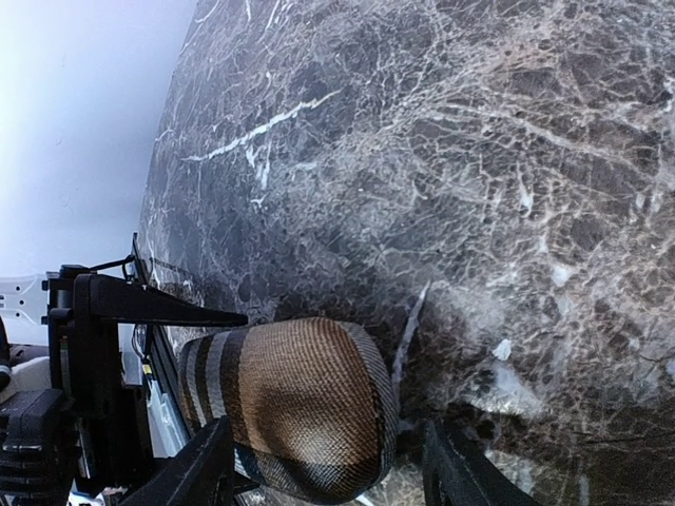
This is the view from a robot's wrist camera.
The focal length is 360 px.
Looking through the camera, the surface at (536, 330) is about 0.077 meters away.
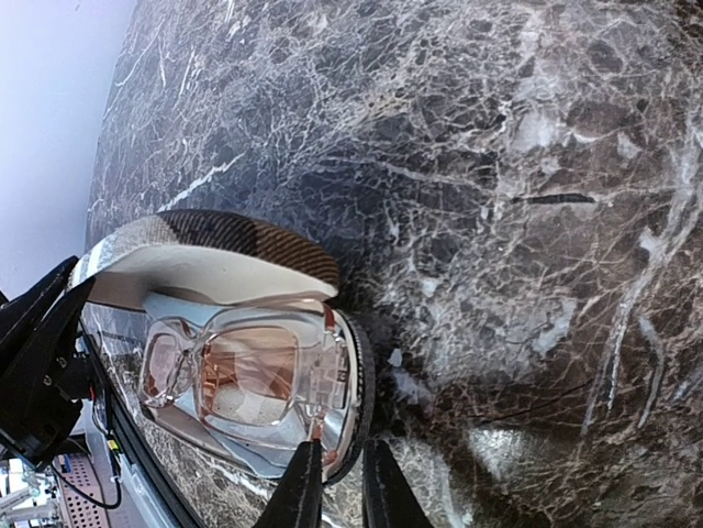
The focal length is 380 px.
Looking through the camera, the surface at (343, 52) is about 0.133 meters away.
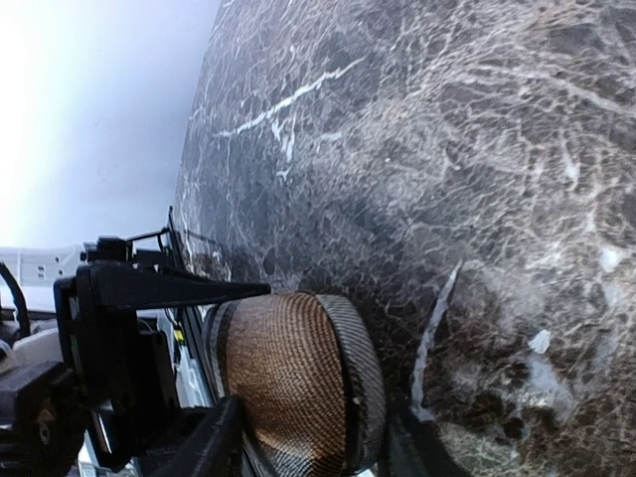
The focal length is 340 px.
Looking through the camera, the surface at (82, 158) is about 0.567 meters away.
